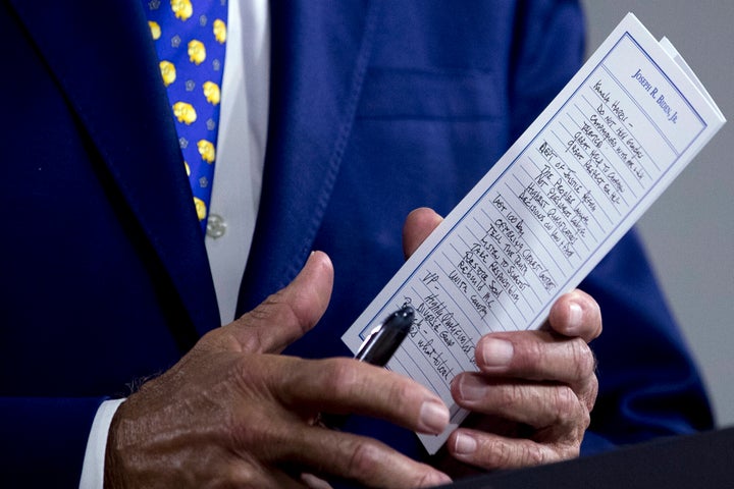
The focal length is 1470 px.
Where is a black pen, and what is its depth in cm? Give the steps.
Position in the image: (376, 351)
Endpoints: (324, 426), (409, 306)
Apparent span = √((409 - 324)² + (426 - 306)²) = 147 px
True span ≈ 7.1 cm
Depth = focal length × true span / apparent span = 1470 × 7.1 / 147 = 71.0 cm
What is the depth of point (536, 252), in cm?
74.5
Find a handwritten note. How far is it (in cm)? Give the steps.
Position in the image: (547, 210)
Endpoints: (398, 369), (679, 66)
Apparent span = √((679 - 398)² + (369 - 66)²) = 413 px
True span ≈ 21.0 cm
Depth = focal length × true span / apparent span = 1470 × 21.0 / 413 = 74.7 cm
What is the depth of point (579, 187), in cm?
73.6
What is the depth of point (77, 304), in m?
0.87
